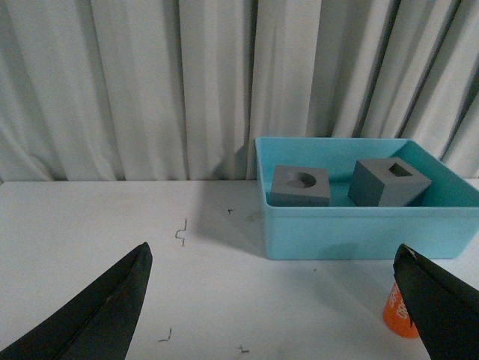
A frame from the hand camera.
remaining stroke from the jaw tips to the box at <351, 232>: 24.4cm
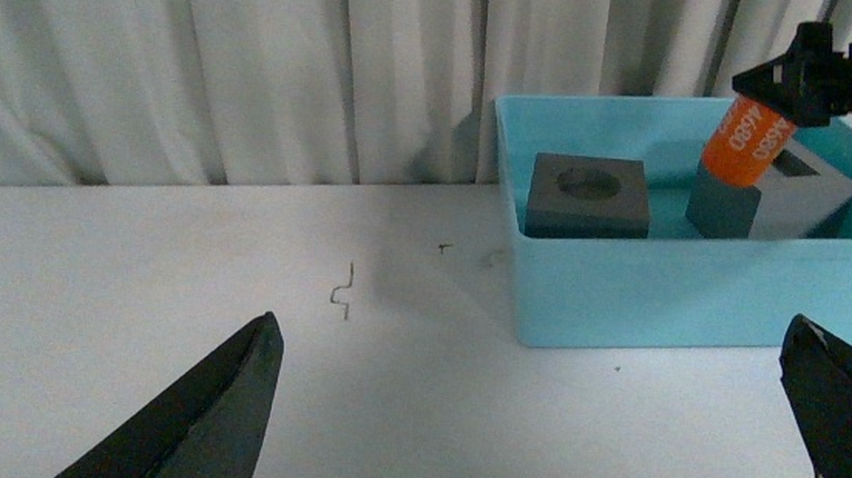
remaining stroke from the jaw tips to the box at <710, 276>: 24.2cm
